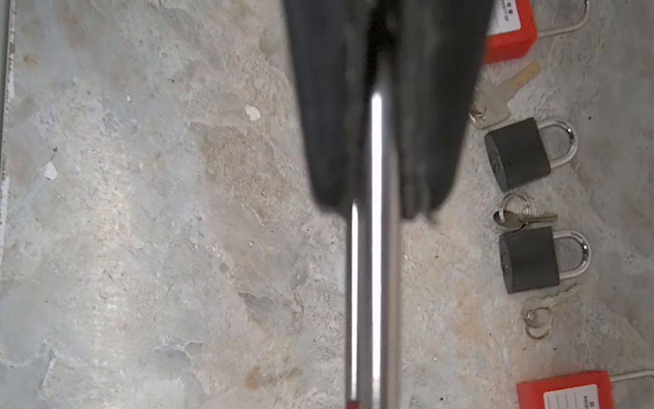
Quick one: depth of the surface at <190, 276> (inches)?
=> 11.3in
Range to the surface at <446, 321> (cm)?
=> 28.6cm
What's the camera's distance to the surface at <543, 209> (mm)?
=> 303mm
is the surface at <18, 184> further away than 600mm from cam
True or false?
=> false
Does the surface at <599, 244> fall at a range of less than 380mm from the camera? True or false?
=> true
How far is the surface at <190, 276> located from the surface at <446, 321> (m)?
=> 0.143m
